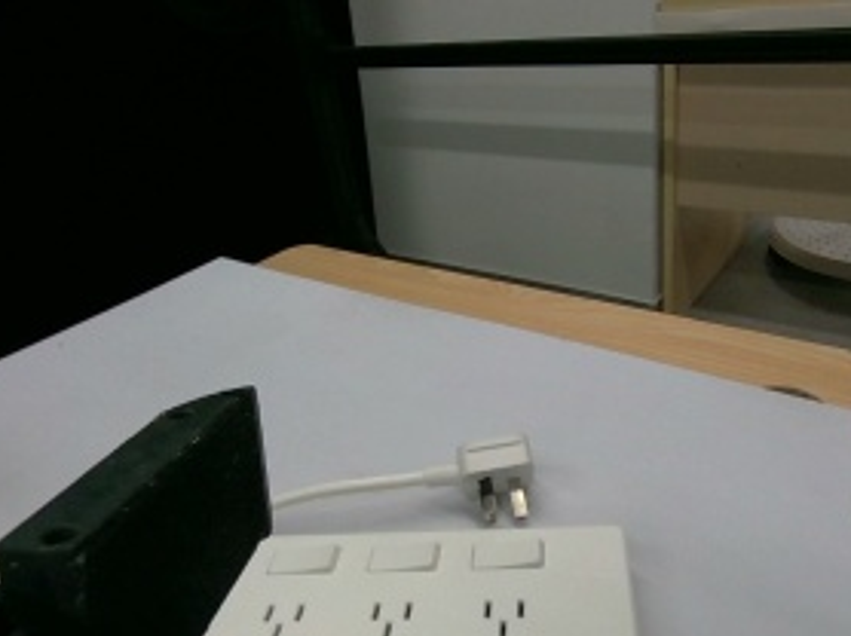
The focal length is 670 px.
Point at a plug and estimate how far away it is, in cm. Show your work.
Position in the image: (497, 466)
Endpoints: (463, 478), (531, 478)
Span in the image = 531 - 463 = 68 px
Actual span ≈ 3.4 cm
Distance from the camera = focal length * actual span / span in the image = 670 * 3.4 / 68 = 33.5 cm
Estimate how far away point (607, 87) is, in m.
1.473
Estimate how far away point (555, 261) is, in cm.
176.9
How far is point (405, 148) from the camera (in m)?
1.828
